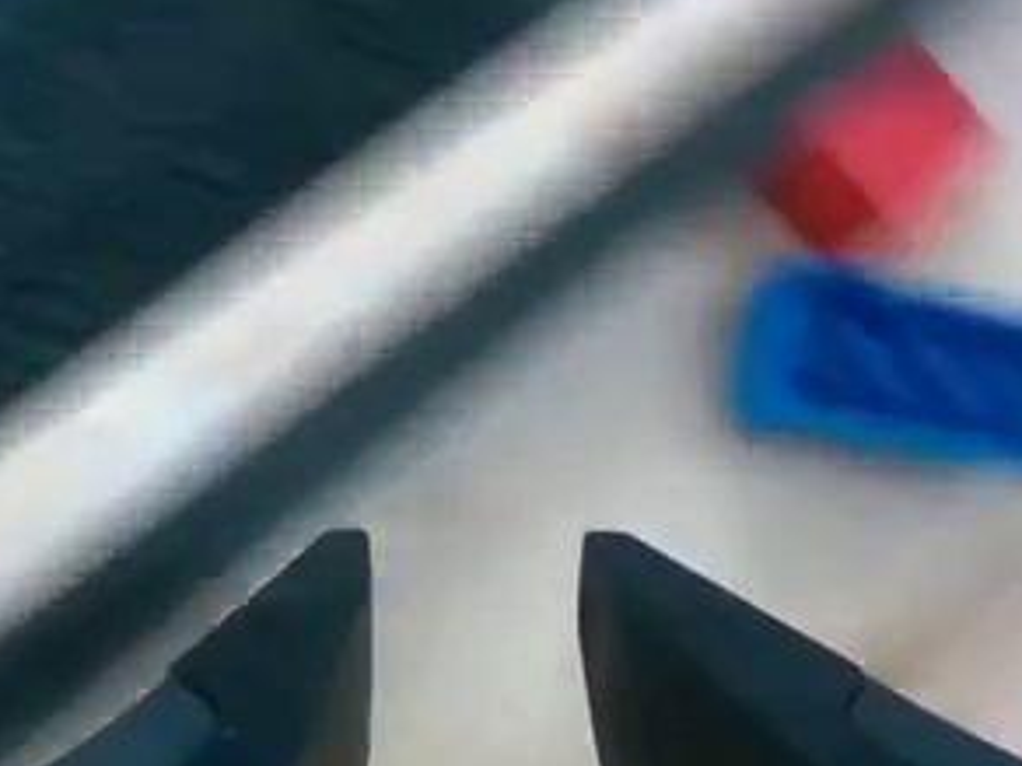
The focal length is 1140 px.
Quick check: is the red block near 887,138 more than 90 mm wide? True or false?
False.
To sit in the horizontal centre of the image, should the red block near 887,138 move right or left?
left
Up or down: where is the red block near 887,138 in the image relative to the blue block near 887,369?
up
